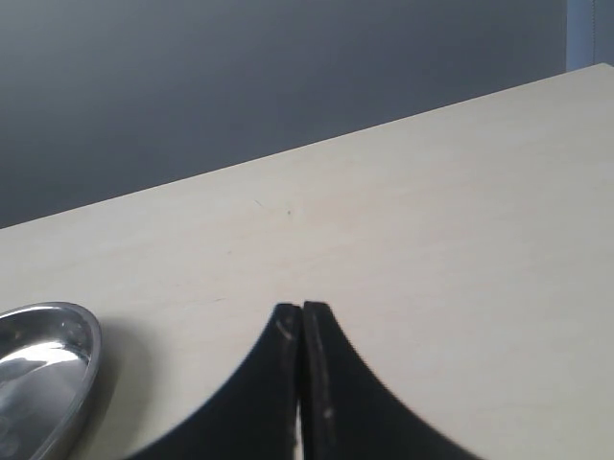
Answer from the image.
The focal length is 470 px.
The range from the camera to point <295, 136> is 0.932 m.
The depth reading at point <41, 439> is 0.336 m.
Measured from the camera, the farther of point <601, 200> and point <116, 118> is point <116, 118>.
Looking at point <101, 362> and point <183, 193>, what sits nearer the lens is point <101, 362>.
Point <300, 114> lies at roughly 0.901 m from the camera.
